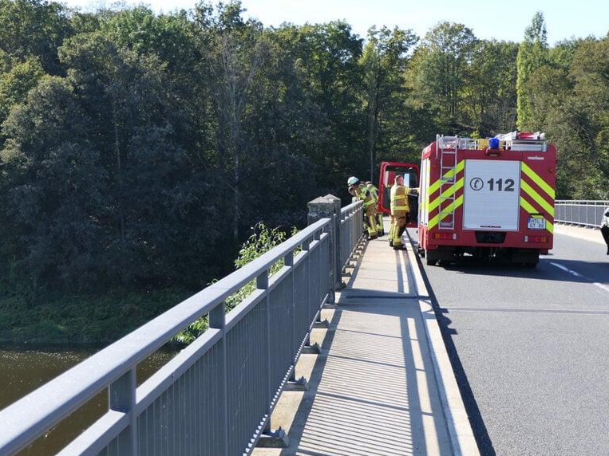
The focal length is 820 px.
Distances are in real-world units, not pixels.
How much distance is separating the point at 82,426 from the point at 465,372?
1829cm

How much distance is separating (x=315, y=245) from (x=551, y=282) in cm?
763

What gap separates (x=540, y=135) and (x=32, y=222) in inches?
1455

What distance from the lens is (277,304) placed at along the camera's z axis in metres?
5.71

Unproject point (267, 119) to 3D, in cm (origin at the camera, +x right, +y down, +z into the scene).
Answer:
(-250, -742, 5603)

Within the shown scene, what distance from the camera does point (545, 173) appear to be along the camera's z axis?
55.3ft

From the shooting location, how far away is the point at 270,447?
513 cm

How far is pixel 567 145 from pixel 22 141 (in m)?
35.7

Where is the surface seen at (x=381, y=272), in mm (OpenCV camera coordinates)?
(1435, 830, 15472)

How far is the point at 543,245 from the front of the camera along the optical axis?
16.9 m

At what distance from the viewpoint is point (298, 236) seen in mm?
7137

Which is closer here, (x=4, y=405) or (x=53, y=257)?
(x=4, y=405)

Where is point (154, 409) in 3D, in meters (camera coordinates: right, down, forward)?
(-0.49, 0.59, 2.68)

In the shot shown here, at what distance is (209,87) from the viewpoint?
57068mm

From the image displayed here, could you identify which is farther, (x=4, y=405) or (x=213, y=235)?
(x=213, y=235)

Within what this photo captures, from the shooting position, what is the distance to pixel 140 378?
27642mm

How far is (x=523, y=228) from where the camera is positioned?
16.9 m

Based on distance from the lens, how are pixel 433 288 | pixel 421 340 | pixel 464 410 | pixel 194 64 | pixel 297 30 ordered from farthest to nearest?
1. pixel 297 30
2. pixel 194 64
3. pixel 433 288
4. pixel 421 340
5. pixel 464 410

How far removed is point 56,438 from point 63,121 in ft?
97.0

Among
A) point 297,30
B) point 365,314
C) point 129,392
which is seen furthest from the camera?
point 297,30

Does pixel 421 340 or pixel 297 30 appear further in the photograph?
pixel 297 30

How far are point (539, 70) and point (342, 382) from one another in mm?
63142

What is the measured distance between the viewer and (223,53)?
57455 millimetres
